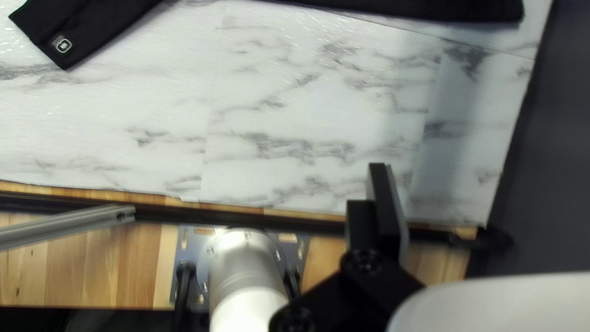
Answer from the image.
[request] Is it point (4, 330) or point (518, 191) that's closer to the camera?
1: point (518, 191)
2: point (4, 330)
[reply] 1: point (518, 191)
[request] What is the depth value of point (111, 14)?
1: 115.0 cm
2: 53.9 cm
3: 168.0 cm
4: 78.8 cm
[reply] 2: 53.9 cm
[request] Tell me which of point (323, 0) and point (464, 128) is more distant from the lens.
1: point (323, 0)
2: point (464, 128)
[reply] 2: point (464, 128)
